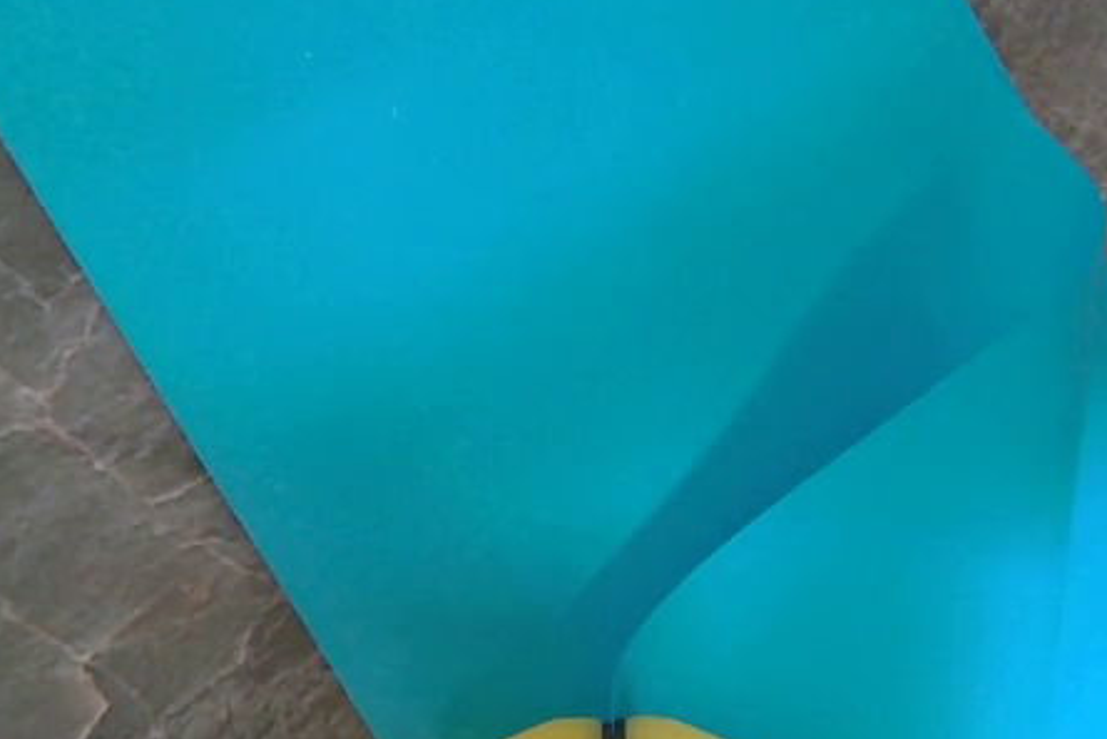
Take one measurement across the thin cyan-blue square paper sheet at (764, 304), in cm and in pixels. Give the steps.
True size ≈ 9.5 cm
Edges: (294, 599), (1040, 132)
Apparent size = sqrt((1040 - 294)^2 + (599 - 132)^2) = 880 px
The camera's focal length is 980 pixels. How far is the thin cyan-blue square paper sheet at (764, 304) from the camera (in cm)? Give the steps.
Depth = focal length * true size / apparent size = 980 * 9.5 / 880 = 10.6 cm
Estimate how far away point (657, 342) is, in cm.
9.9
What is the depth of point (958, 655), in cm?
10.4
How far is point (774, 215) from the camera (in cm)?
10.3
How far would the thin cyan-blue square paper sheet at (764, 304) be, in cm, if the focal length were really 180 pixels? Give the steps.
Depth = focal length * true size / apparent size = 180 * 9.5 / 880 = 1.9 cm
